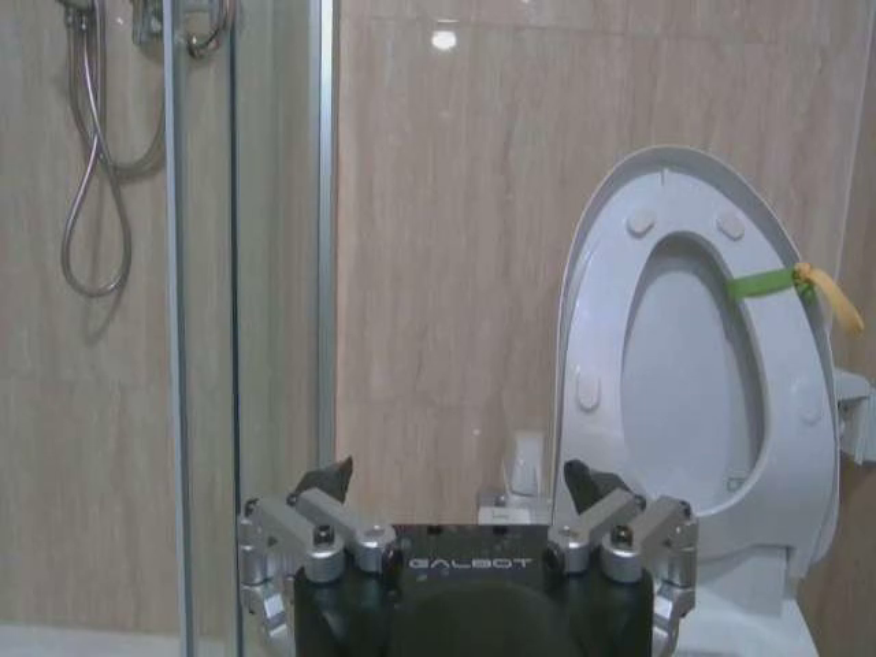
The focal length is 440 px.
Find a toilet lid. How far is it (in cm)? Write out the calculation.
Position in the image: (694, 393)
Edge pixels: (557, 352), (831, 363)
Size in pixels = √((831 − 557)² + (363 − 352)²) = 274 px
Physical size ≈ 38.0 cm
Distance from the camera = focal length × physical size ÷ size in pixels = 440 × 38.0 ÷ 274 = 61.0 cm
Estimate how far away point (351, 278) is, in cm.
96.8
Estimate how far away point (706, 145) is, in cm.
91.5
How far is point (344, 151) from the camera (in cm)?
93.6
